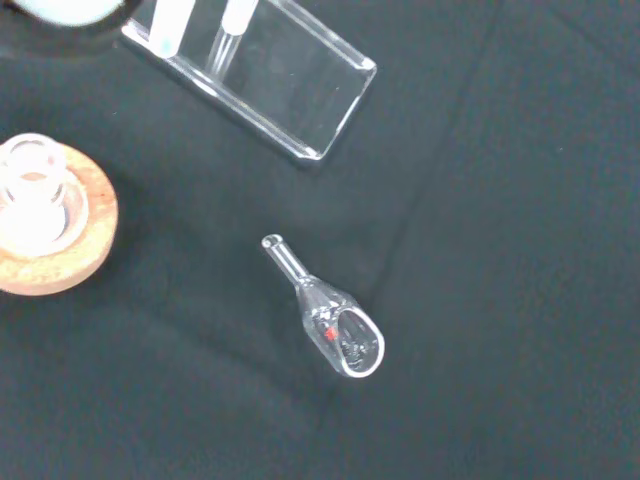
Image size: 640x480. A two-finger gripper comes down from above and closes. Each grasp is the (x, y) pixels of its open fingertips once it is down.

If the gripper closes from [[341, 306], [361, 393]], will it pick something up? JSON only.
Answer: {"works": false, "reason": "finger_hits_object"}

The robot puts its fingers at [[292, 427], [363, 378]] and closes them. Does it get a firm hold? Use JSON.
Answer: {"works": false, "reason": "finger_hits_object"}

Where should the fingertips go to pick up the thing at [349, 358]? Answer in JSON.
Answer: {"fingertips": [[277, 336], [369, 287]]}

